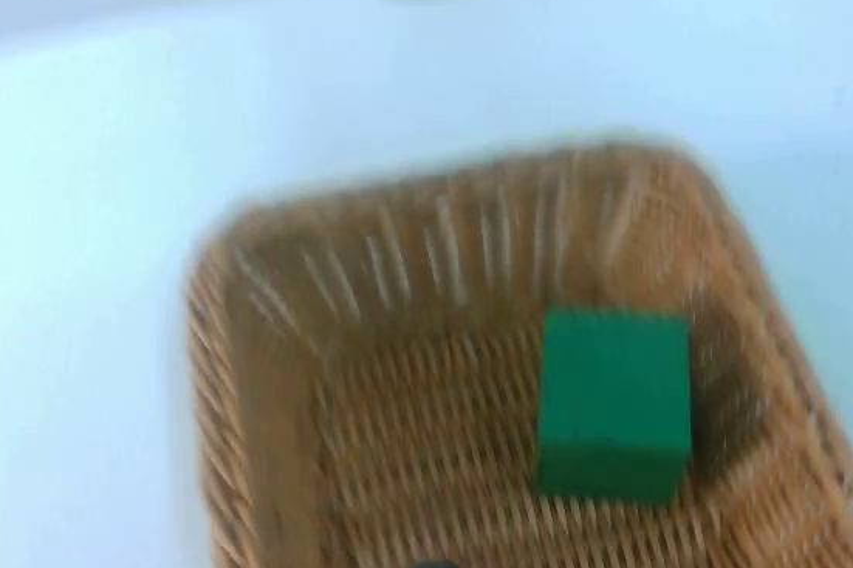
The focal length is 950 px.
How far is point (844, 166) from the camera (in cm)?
44.0
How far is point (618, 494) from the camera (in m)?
0.338
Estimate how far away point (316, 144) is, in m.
0.446
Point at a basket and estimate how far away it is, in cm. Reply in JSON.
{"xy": [367, 321], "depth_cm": 37.1}
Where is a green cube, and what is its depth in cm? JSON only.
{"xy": [615, 440], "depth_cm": 30.3}
